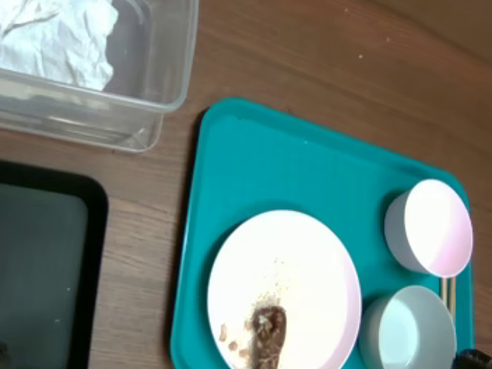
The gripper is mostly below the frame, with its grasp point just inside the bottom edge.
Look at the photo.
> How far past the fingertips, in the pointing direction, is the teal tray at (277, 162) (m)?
about 0.416 meters
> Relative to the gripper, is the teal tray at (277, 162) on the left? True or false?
false
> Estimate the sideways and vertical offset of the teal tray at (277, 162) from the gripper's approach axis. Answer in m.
right: 0.049 meters and down: 0.113 meters
